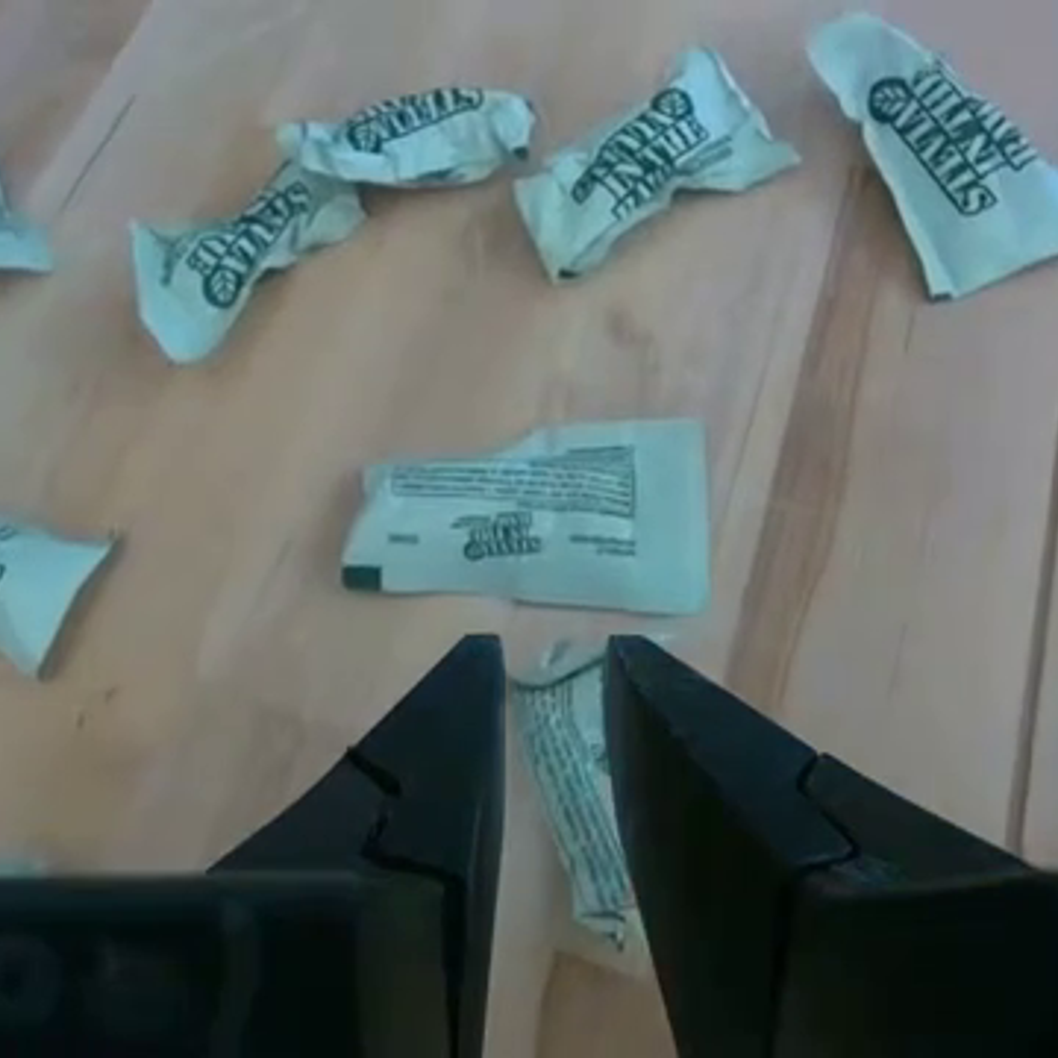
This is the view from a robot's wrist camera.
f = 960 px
Side to side, the width of the flat packet located at (533, 509) is about 29mm.
The camera sees the sachet located at (574, 794) at a depth of 138mm.
The distance separating the sachet located at (574, 794) and the flat packet located at (533, 509) is roughly 48mm.
The estimate for the length of the flat packet located at (533, 509) is 60mm.
